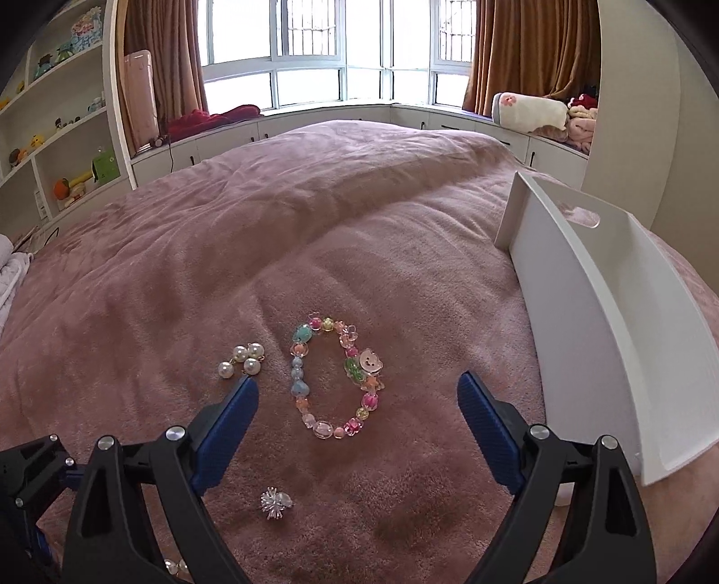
Check whether the distance from the camera to the spot at column 316, row 320 exceeds 0.3 m. Reply YES or NO.
NO
Check whether the distance from the camera to the spot at column 501, row 227 exceeds 0.1 m. Reply YES or NO.
YES
Check whether the distance from the camera to the spot at column 427, row 276 exceeds 0.2 m. Reply YES or NO.
YES
Check whether the distance from the camera to the spot at column 344, row 367 exceeds 0.3 m. Reply YES or NO.
NO
